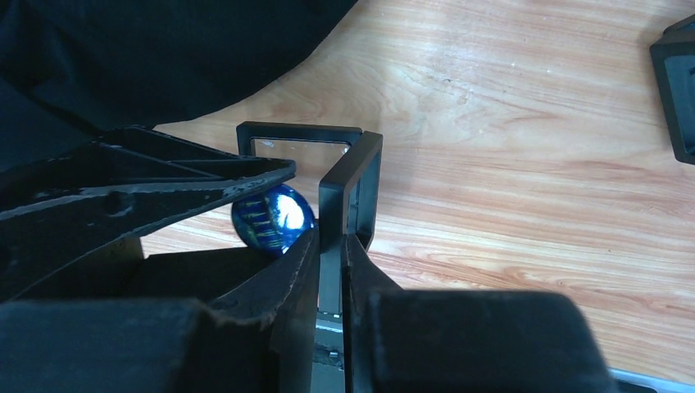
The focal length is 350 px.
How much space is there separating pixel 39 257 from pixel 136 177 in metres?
0.053

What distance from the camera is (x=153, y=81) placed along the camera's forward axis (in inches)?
7.60

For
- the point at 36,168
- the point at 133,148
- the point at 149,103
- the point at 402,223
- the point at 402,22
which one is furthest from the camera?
the point at 402,223

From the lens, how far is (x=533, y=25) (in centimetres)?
17.4

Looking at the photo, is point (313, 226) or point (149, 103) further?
point (149, 103)

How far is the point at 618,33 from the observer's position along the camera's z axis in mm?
171

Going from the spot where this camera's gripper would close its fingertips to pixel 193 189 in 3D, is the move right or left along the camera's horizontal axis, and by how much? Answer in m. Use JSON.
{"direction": "left", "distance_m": 0.049}

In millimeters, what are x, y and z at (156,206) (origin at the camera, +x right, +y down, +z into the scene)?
(-64, 4, 119)

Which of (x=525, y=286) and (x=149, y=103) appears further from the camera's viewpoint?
(x=525, y=286)

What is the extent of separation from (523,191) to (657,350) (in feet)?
0.609

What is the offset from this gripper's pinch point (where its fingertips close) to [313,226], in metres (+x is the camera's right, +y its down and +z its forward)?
(-0.008, -0.003, 0.016)

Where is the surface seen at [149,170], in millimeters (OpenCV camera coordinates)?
(-77, -9, 139)

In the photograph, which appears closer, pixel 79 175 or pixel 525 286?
pixel 79 175

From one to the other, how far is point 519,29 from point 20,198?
0.212 metres

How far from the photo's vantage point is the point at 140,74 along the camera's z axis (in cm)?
19.0

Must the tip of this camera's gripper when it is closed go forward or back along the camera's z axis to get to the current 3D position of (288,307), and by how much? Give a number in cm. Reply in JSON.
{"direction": "back", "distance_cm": 7.7}

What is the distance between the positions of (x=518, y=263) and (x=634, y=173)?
0.088 metres

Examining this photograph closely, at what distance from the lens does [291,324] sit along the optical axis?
7.5 centimetres

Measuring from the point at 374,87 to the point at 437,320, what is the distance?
0.597 ft

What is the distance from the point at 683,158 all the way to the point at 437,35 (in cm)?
14.5

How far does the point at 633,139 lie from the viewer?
0.640 ft

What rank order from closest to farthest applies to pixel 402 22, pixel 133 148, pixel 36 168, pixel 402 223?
pixel 36 168 < pixel 133 148 < pixel 402 22 < pixel 402 223

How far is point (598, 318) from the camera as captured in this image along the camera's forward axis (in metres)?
0.261

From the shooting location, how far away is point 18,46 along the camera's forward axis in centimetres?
17.4

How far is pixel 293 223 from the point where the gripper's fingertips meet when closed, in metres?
0.024

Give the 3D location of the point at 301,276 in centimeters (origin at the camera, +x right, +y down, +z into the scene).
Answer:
(-1.1, 2.2, 9.3)

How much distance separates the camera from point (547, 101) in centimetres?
19.1
